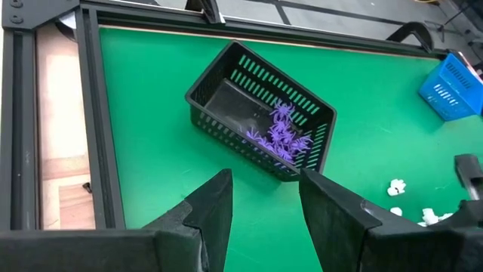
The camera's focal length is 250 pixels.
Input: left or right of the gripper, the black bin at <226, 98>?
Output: left
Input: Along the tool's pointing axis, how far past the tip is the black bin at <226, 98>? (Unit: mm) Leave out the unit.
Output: 204
